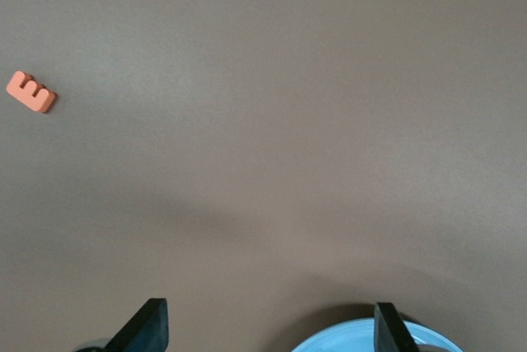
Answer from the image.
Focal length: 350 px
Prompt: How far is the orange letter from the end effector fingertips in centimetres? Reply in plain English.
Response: About 27.7cm from the orange letter.

